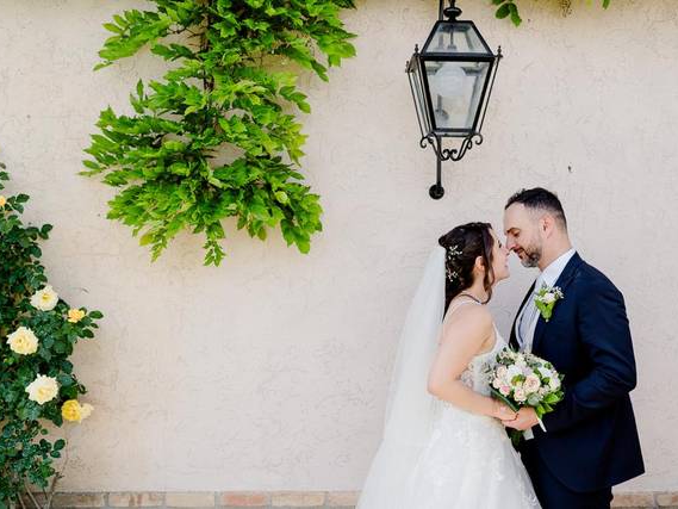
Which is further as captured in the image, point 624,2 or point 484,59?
point 624,2

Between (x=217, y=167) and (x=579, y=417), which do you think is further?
(x=217, y=167)

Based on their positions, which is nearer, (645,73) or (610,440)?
(610,440)

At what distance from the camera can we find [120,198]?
3377 millimetres

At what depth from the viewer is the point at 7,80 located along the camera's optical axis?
11.9 feet

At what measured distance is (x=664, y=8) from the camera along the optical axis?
12.3 feet

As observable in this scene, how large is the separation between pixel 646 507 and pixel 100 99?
11.2 ft

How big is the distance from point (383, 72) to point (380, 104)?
159mm

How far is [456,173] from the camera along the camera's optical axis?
3.72 m

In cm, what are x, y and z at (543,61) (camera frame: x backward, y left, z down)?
(-372, -102, -96)

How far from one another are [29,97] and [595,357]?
2.87m

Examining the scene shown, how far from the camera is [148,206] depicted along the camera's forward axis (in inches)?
130

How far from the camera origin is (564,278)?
10.2 ft

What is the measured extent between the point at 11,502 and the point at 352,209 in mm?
2126

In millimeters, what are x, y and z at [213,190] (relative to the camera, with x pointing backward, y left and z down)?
(-3397, 572, -295)

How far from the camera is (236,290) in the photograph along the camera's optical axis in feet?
12.1

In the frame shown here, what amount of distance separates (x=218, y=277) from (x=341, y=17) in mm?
1415

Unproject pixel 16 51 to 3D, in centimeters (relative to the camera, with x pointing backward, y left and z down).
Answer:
(-361, 158, -99)

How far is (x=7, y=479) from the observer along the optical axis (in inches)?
133

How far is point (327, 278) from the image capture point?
371 cm

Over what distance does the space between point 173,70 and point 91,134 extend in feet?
1.82
